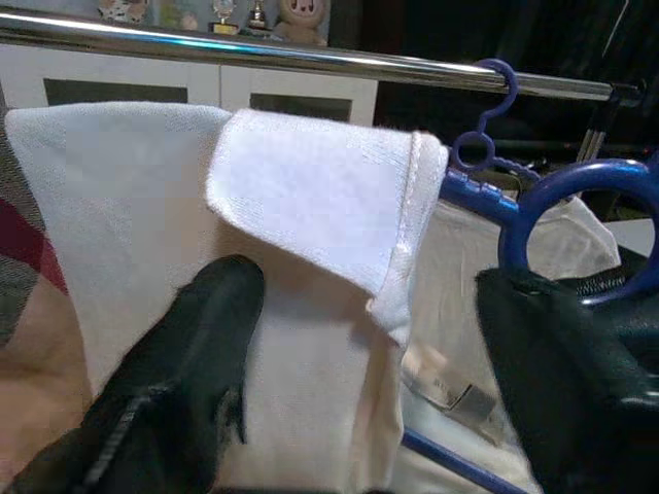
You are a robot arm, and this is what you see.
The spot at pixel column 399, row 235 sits 9.8 cm from the camera.
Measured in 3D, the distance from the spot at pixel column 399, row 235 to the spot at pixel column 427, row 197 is 1.2 cm.
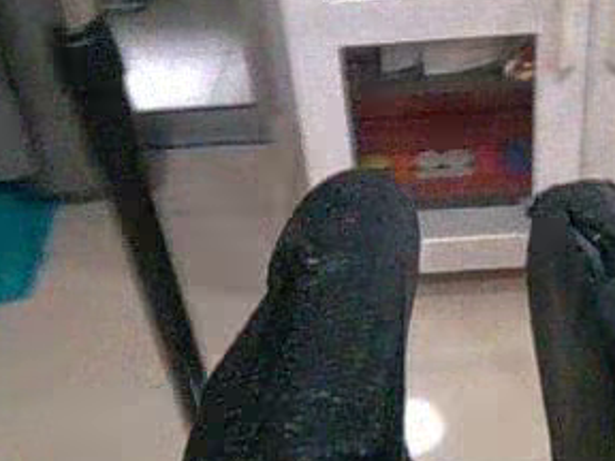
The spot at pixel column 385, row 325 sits 7.1 cm from the camera.
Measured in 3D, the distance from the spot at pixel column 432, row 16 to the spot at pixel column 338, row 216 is 90.5 cm.
